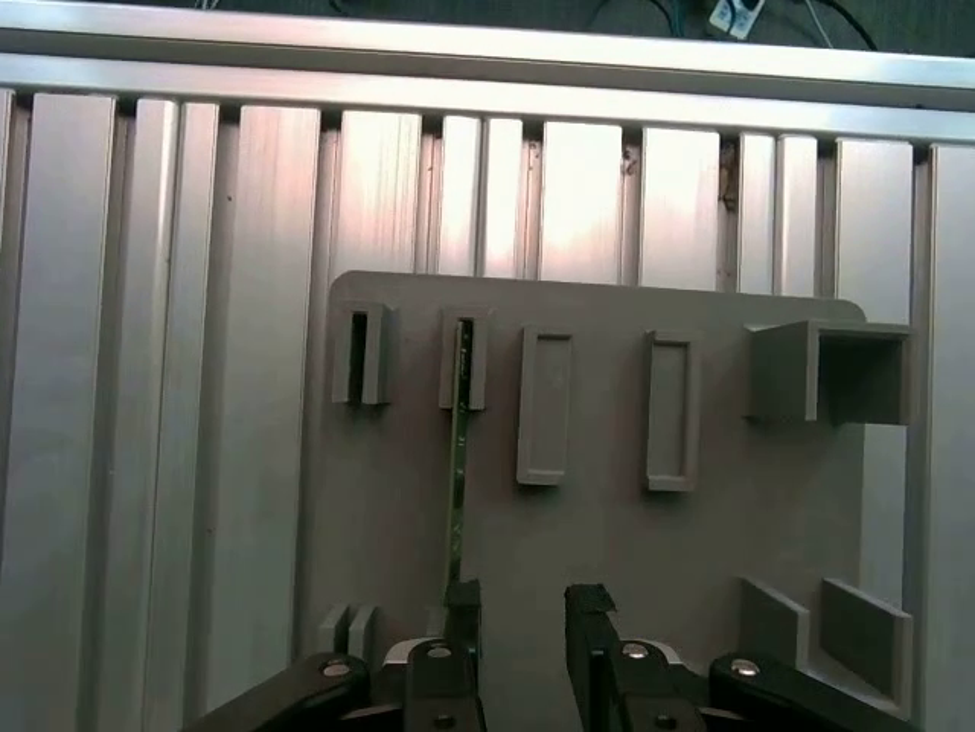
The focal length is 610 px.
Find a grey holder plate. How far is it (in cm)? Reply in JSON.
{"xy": [631, 465], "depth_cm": 22.6}
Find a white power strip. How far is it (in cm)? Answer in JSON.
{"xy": [722, 23], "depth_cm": 108.8}
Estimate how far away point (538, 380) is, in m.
0.22
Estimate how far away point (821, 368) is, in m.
0.23
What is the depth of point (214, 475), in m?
0.23
